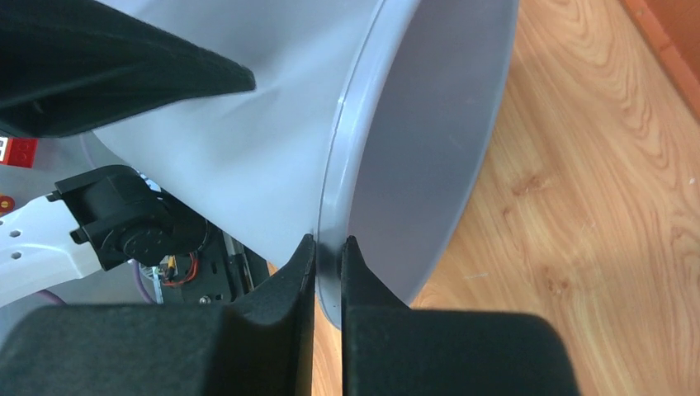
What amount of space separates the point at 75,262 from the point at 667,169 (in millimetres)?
490

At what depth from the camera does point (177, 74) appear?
11.8 cm

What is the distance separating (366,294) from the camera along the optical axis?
0.278 feet

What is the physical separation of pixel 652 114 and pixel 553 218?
0.116m

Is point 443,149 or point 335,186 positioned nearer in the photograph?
point 335,186

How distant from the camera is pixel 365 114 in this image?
0.118m

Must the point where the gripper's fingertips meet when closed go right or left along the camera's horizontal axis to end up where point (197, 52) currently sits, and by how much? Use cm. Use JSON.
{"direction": "left", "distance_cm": 4.2}

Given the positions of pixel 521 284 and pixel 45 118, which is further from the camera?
pixel 521 284

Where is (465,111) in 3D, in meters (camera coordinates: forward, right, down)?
(0.237, 0.080, -0.056)

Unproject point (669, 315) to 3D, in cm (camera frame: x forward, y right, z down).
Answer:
(28.0, 25.6, 9.5)

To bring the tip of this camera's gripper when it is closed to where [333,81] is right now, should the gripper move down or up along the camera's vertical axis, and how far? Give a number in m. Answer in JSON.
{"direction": "up", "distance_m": 0.063}

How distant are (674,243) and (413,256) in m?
0.224

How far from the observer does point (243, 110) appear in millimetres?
158

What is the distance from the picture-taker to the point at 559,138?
0.317m

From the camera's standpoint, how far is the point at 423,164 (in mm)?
241

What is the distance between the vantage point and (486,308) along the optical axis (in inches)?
12.78

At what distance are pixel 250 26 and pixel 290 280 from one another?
121mm

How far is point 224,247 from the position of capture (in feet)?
1.390

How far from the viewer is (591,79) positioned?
1.025 ft

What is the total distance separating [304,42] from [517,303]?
29.0cm

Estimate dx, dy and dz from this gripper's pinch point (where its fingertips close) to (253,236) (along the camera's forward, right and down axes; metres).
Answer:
(0.025, -0.040, 0.000)

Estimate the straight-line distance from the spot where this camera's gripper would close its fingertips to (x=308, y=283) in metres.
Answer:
0.057

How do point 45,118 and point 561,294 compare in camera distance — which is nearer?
point 45,118

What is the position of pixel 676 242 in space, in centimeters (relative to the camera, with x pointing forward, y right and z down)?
(28.2, 26.4, 3.8)

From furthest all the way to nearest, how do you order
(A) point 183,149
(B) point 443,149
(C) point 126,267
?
(C) point 126,267 > (B) point 443,149 > (A) point 183,149

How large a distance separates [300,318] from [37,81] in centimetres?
11.1

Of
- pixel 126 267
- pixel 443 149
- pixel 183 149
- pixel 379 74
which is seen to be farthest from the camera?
pixel 126 267
